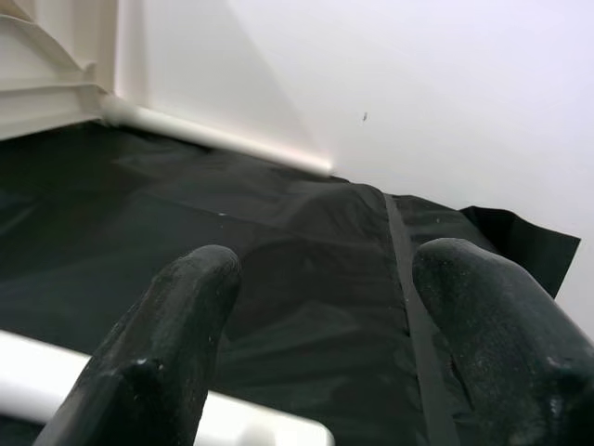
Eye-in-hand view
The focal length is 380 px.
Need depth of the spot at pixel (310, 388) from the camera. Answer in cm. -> About 17.5 cm from the camera.
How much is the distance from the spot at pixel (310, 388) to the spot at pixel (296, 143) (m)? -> Around 0.484 m, point to point.
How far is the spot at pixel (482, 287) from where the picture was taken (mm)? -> Somewhere near 74 mm.
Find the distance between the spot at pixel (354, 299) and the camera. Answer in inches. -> Its depth is about 10.2 in.
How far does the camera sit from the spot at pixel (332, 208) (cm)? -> It's about 43.6 cm away.
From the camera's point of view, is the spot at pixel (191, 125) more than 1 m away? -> no
